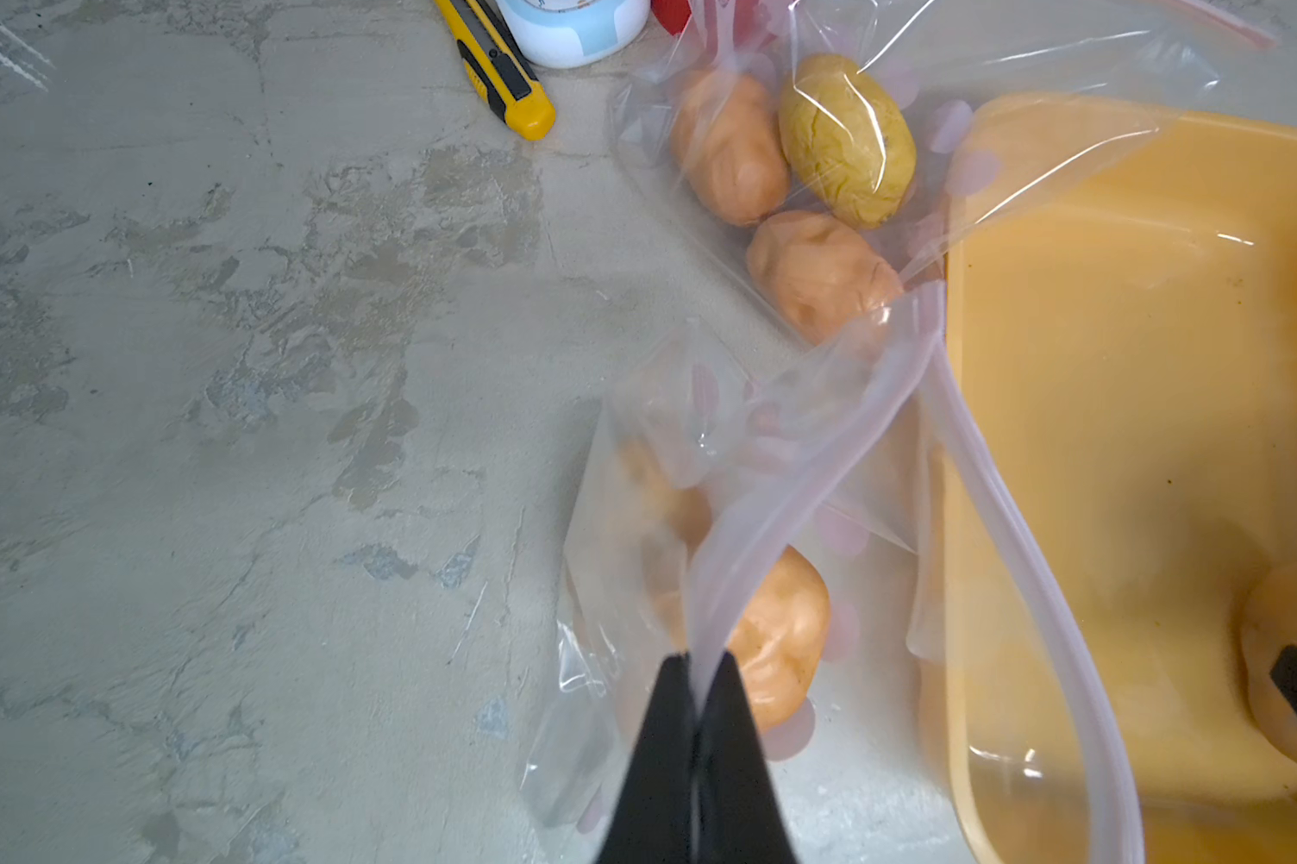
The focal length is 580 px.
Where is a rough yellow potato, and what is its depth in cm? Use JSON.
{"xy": [848, 143], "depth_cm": 28.2}
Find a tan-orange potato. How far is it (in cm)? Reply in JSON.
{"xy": [727, 150], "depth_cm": 31.4}
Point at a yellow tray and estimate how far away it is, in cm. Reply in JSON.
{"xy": [1204, 351], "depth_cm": 34.9}
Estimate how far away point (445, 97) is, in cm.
37.9
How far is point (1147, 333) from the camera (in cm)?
35.1
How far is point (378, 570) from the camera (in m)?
0.302
